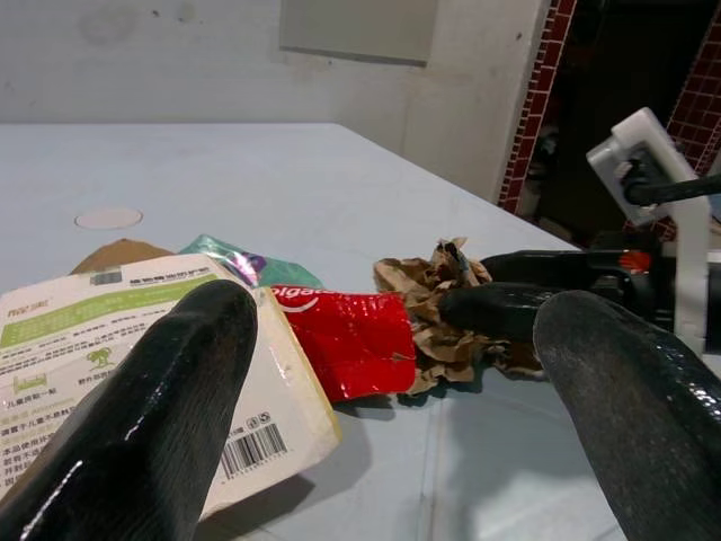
Depth reading at pixel (456, 63) in millimetres? Answer in a sentence.
From where the picture was taken, pixel (456, 63) is about 914 millimeters away.
Depth reading at pixel (510, 333) in millimetres? Answer in a sentence.
From where the picture was taken, pixel (510, 333) is about 214 millimeters away.
Depth reading at pixel (571, 356) in millimetres? Answer in a sentence.
From where the picture was taken, pixel (571, 356) is about 87 millimeters away.
